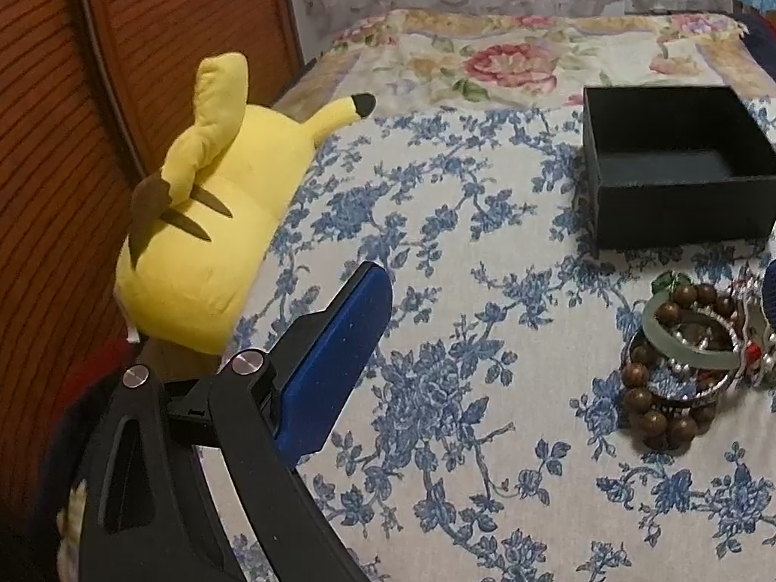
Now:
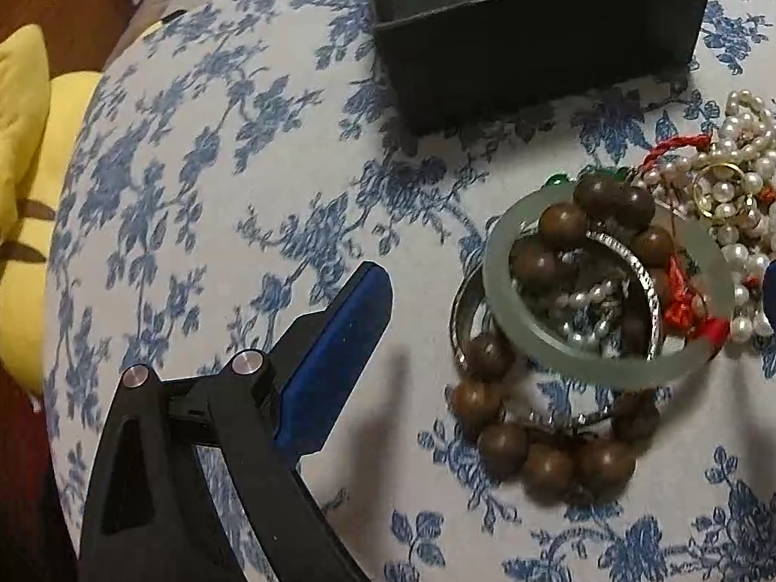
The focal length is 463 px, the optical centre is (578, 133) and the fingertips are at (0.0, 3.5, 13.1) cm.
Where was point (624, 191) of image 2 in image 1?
[717, 298]
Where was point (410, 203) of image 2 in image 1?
[591, 283]
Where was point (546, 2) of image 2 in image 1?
[690, 190]
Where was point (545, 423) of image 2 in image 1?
[662, 395]
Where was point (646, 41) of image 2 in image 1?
[743, 219]
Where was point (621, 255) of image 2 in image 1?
[715, 319]
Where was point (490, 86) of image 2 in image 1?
[650, 231]
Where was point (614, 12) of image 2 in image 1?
[726, 201]
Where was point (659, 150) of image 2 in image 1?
[738, 281]
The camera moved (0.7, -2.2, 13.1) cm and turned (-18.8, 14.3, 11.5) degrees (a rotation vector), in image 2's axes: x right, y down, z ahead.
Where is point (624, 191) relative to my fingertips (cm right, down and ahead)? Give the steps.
Match in image 1: (717, 298)
Lens distortion: too large to triangulate
Estimated depth ≈ 13.3 cm
Right of the camera = (x - centre x) * depth / focal length = (624 - 578) * 13.3 / 463 = 1.3 cm
Down from the camera = (y - centre y) * depth / focal length = (191 - 133) * 13.3 / 463 = 1.7 cm
Offset = (right, down, depth) - fingertips = (1.3, 1.7, 13.3) - (0.0, 3.5, 13.1) = (1.3, -1.8, 0.2) cm
Between the fingers? maybe
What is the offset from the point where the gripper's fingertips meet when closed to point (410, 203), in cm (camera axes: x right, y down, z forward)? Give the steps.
Match in image 1: (591, 283)
Lens distortion: too large to triangulate
Estimated depth ≈ 15.9 cm
Right of the camera ≈ -6.1 cm
Down from the camera ≈ 2.6 cm
Offset = (right, down, depth) - fingertips = (-6.1, 2.6, 15.9) - (0.0, 3.5, 13.1) = (-6.1, -0.9, 2.8) cm
Between the fingers? no
